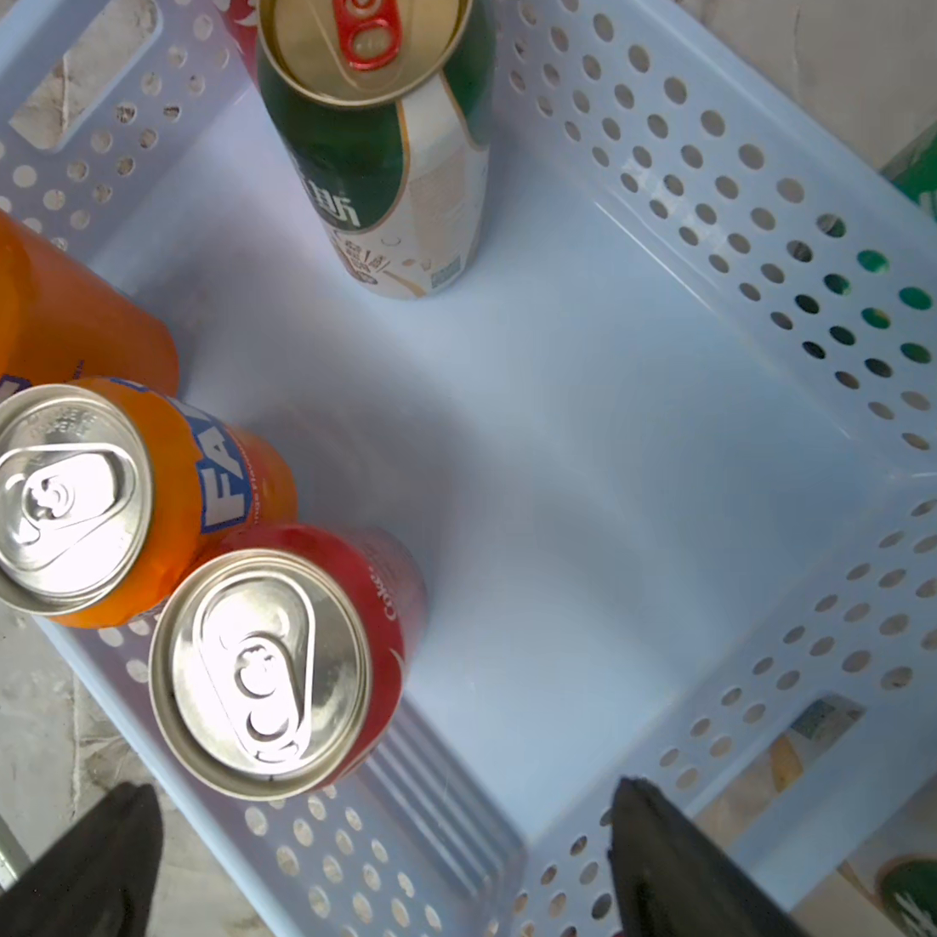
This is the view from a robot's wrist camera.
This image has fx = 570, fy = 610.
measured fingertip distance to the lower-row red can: 51 millimeters
